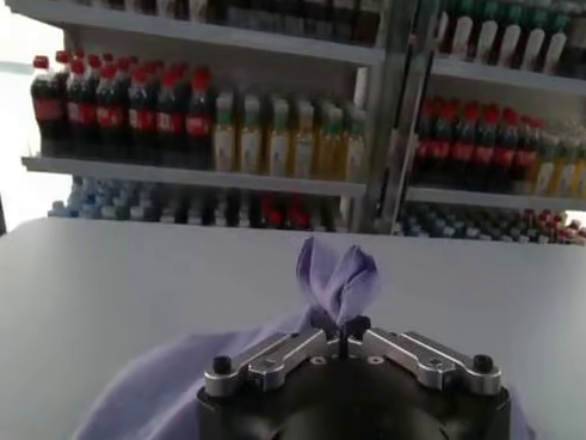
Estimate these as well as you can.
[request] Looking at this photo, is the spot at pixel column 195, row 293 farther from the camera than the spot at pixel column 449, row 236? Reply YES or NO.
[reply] NO
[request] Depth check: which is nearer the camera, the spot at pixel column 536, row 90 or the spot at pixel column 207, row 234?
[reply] the spot at pixel column 207, row 234
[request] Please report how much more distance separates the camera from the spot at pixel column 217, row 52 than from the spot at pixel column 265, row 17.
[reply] 26.3 centimeters
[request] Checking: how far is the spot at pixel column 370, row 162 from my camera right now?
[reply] 110.3 centimeters
